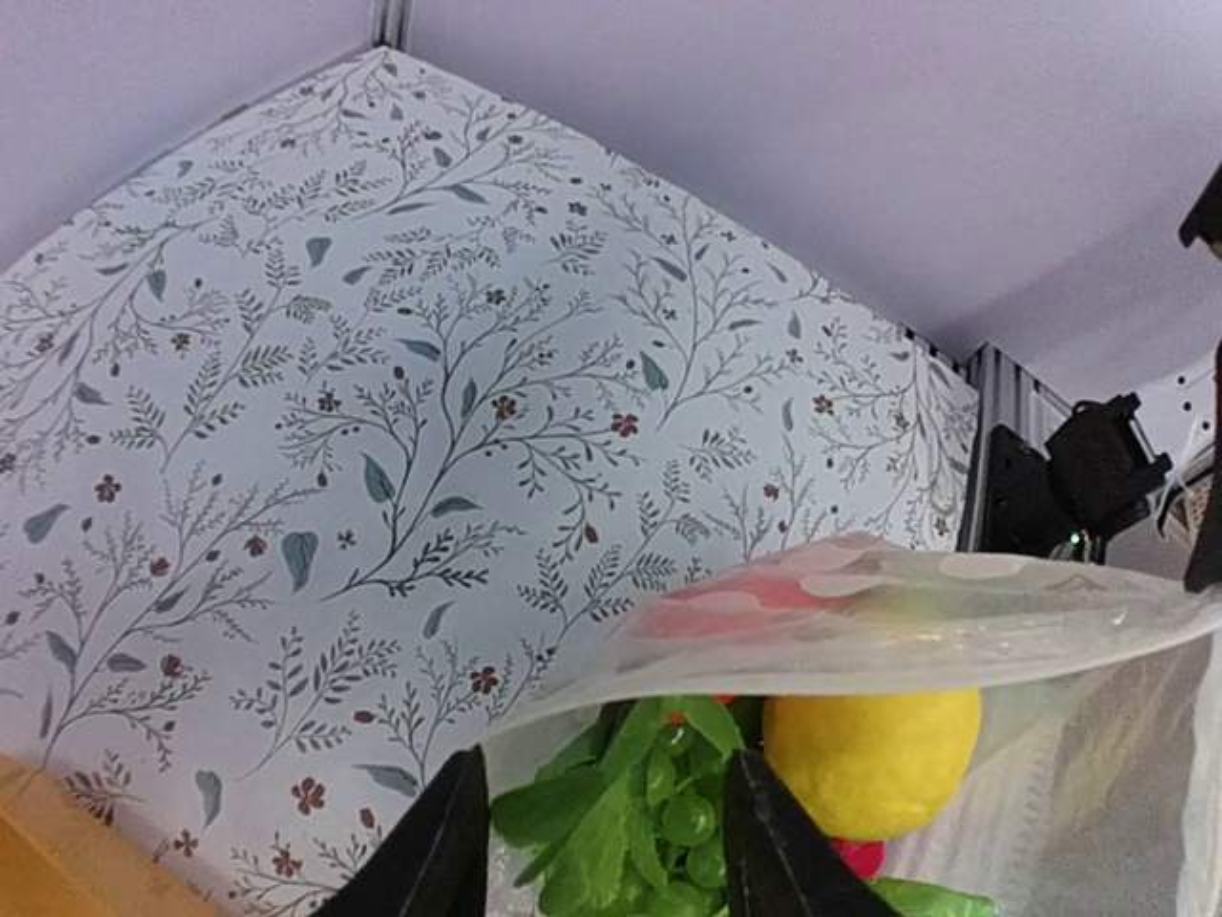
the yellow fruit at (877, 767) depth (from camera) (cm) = 15.6
